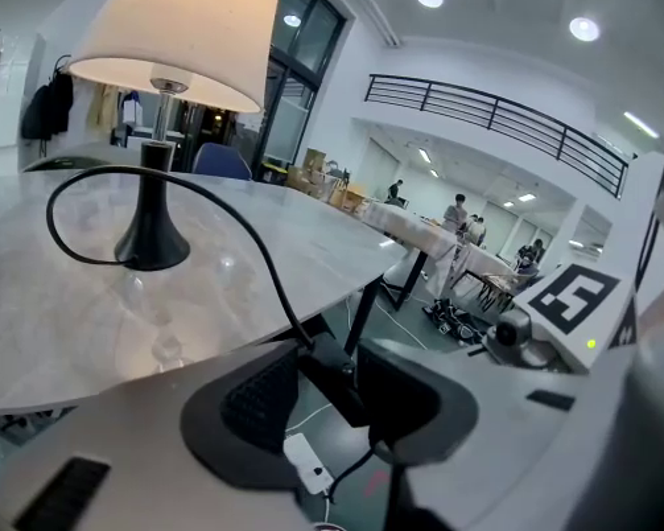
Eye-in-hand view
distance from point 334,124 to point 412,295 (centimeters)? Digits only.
398.2
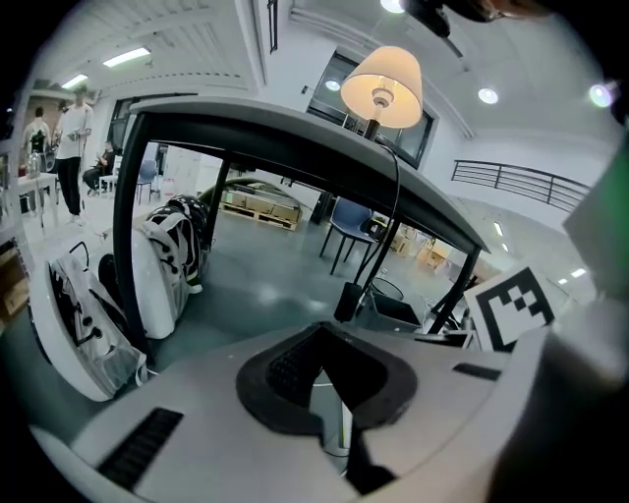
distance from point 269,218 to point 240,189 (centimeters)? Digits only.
64.6
